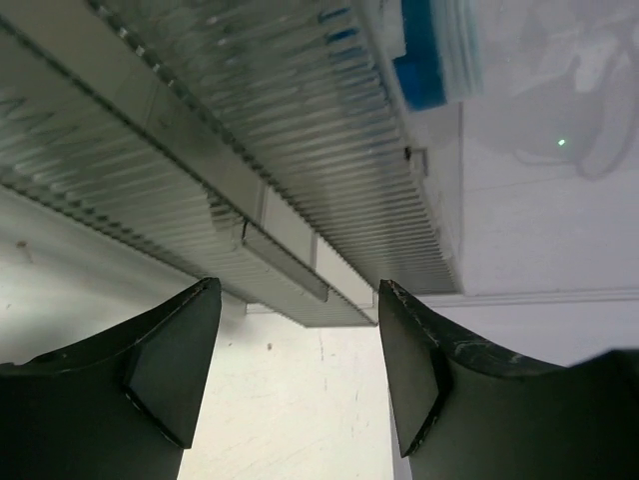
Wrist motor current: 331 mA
At what distance from the camera does the spot at pixel (299, 132) appear? Roughly is fine. around 11 cm
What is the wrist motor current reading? 331 mA
In terms of depth, which comes first from the camera: the spot at pixel (339, 176) or the spot at pixel (367, 247)? the spot at pixel (339, 176)
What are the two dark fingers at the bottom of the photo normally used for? Gripping and picking up objects
Depth reading at the spot at pixel (173, 332)? Roughly is fine. around 10 cm
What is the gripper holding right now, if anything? Nothing that can be seen
Estimate depth: the ribbed grey drawer fronts at (299, 150). Roughly is fine. around 11 cm
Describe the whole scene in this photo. Two dark gripper fingers reach in from the lower corners, with a pale surface behind them. Long grey ribbed surfaces run diagonally across the view, with a smooth strip between them. A blue item sits near the top, beside a pale, glossy area with a small green point of light.
